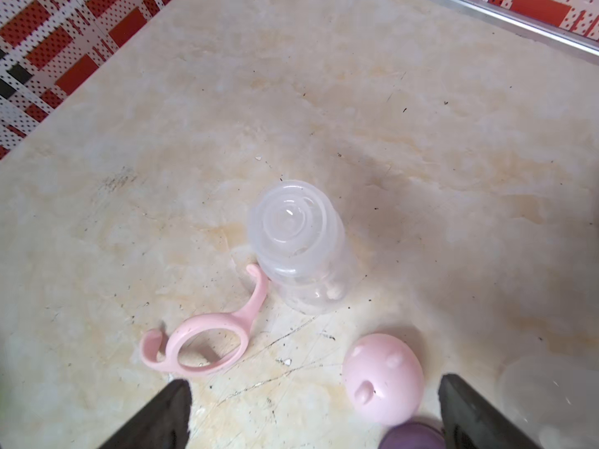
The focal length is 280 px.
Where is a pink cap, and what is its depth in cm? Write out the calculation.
Position in the image: (381, 368)
Opposite edges: (346, 392), (420, 367)
Span in pixels = √((420 - 346)² + (392 - 367)²) = 78 px
Physical span ≈ 6.2 cm
Depth = focal length × physical span / span in pixels = 280 × 6.2 / 78 = 22.3 cm
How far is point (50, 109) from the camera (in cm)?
45.7
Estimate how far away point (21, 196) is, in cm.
37.7
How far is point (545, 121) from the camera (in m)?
0.311
